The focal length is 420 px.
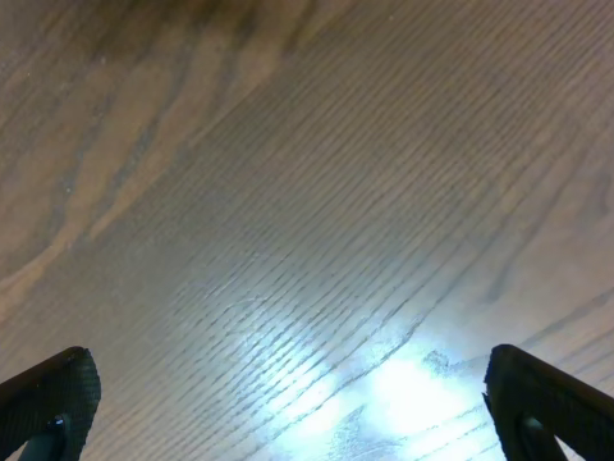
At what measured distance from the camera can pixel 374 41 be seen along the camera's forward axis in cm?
20.9

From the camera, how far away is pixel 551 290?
24.8cm

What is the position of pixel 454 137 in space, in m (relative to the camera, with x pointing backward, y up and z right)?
(-0.223, 0.049, 0.078)

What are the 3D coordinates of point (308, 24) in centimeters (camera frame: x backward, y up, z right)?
(-20.4, 10.2, 0.1)

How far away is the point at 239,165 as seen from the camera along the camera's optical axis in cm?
21.7

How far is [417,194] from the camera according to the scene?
0.749ft

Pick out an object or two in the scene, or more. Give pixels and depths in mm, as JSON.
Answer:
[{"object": "light glare", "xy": [390, 383], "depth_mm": 254}]

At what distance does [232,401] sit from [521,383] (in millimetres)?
200

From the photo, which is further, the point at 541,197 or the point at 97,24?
the point at 541,197

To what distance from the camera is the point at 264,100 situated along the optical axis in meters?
0.211

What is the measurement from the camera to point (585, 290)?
0.250 metres

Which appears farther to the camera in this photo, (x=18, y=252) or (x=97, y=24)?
(x=18, y=252)

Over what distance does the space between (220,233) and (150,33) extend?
106 millimetres

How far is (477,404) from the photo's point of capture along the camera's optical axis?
0.860ft

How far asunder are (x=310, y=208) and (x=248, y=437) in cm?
14.8

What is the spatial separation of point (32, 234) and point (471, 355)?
0.261 meters

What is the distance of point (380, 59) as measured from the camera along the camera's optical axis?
8.30 inches
